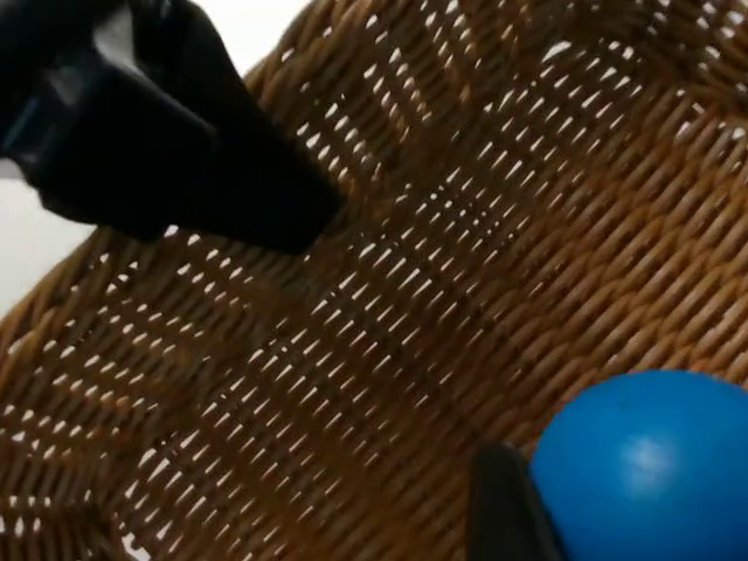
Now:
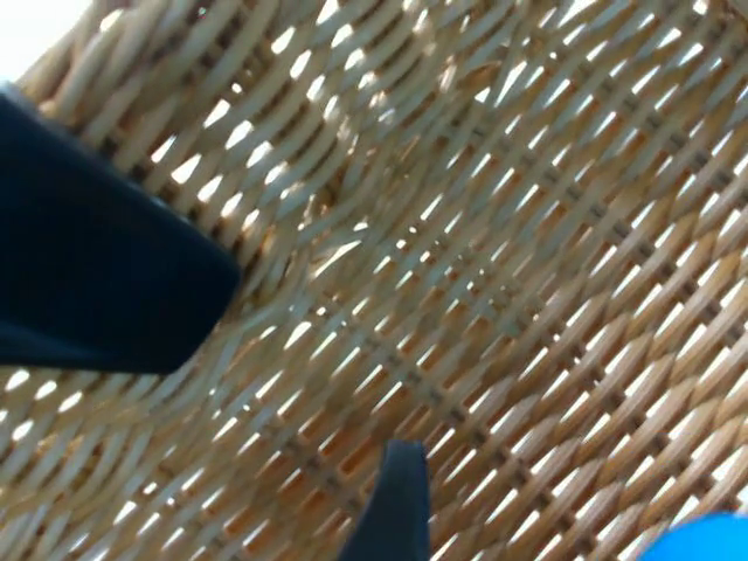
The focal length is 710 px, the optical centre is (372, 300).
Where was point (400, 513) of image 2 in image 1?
on the gripper
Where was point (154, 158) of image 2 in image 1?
[299, 132]
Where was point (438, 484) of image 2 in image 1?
[450, 351]
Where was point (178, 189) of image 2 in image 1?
[309, 150]
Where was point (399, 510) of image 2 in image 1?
on the gripper
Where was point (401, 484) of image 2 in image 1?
on the gripper
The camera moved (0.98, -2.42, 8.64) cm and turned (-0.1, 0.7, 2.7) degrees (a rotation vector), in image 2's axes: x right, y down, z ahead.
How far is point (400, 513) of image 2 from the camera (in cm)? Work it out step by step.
Same point in image 1: it moves with the camera, so can't triangulate
Depth by eye ≈ 9.2 cm
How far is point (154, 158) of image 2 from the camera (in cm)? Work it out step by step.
Same point in image 1: (299, 132)
Lens distortion: small
Without the rotation = (299, 132) rotated by (0.1, -0.7, -2.7) degrees = (282, 134)
Shift in x = 282 - 154 = 128 px
Pixels from centre = 282 - 372 = -90 px
Depth = (focal length × move right - pixels from centre × move ahead) / shift = (710 × 0.98 - (-90) × 8.64) / 128 = (695.8 - (-777.6)) / 128 = 1473.4 / 128 = 11.5 cm
